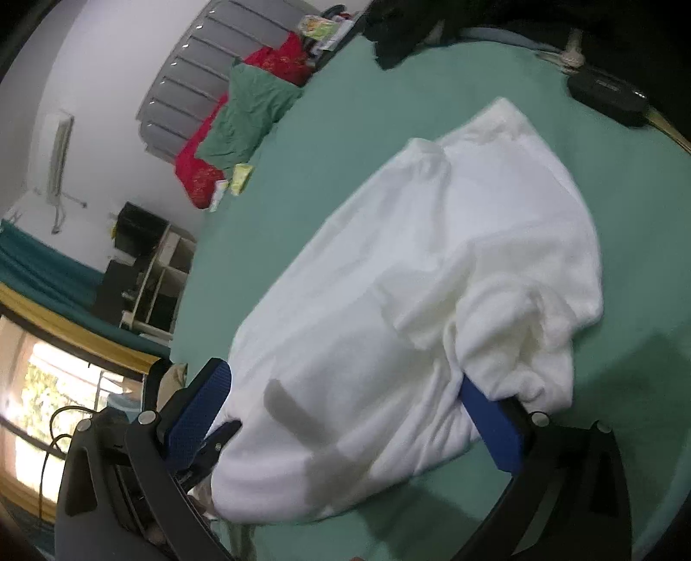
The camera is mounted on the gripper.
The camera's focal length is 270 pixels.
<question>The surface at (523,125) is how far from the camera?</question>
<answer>10.7 cm</answer>
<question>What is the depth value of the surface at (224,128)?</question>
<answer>100.8 cm</answer>
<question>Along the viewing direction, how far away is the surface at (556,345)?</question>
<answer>6.9 cm</answer>
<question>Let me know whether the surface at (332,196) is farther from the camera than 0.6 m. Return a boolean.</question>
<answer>false</answer>
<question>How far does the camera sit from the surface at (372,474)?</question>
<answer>9.7 cm</answer>
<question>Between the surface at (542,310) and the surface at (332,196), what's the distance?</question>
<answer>21.6 cm</answer>
